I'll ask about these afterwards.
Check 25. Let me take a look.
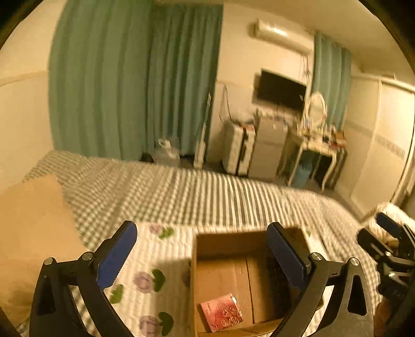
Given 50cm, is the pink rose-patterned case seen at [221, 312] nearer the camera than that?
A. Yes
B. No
A
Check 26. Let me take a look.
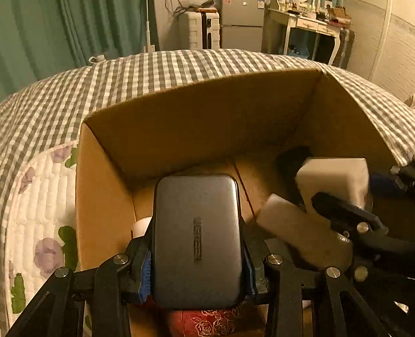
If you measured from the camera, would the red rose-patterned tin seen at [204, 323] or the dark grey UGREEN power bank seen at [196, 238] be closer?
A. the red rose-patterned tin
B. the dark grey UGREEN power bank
B
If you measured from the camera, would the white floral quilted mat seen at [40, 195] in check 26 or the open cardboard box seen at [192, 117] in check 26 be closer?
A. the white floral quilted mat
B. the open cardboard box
B
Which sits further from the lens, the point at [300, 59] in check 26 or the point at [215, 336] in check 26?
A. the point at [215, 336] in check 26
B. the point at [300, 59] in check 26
B
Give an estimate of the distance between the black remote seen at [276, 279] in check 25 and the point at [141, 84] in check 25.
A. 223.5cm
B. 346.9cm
A
